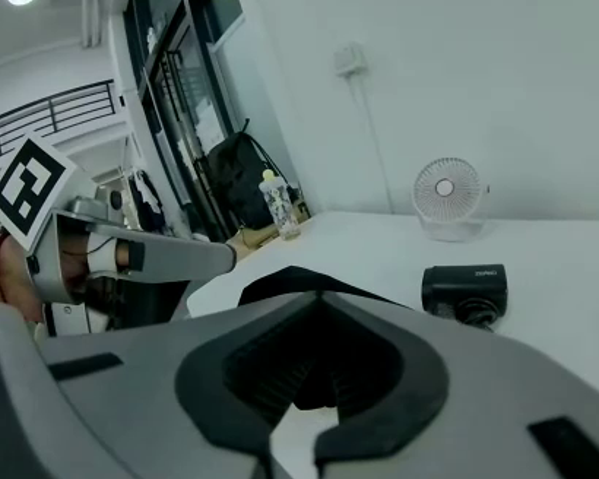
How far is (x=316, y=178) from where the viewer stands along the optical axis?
857 millimetres

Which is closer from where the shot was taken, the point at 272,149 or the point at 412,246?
the point at 412,246

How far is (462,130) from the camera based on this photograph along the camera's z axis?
1.385ft

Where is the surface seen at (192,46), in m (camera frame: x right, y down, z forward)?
(-1.067, -1.712, 1.452)

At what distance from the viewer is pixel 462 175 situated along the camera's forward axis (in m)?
0.365

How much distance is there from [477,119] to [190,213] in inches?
149.71

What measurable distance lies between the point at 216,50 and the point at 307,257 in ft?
5.917

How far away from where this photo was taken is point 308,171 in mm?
853

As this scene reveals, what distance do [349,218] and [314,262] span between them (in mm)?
253

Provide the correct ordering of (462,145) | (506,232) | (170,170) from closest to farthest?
(506,232) → (462,145) → (170,170)

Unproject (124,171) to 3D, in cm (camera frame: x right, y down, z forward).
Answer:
(-334.3, -110.4, 350.8)

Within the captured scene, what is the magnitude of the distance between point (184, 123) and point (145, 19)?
217.0 centimetres

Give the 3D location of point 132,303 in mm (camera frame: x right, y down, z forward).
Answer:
(-130, 55, 156)

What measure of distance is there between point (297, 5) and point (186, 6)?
1.583 metres

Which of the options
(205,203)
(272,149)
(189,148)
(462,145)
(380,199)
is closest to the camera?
(462,145)

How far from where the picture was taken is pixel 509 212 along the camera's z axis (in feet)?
1.414

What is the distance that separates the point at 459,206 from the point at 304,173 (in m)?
0.622

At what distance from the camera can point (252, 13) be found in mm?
584

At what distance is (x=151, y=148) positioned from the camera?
3.125m

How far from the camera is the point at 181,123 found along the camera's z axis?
206.0cm

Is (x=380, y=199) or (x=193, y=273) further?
(x=380, y=199)

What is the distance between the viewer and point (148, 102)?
2736 mm
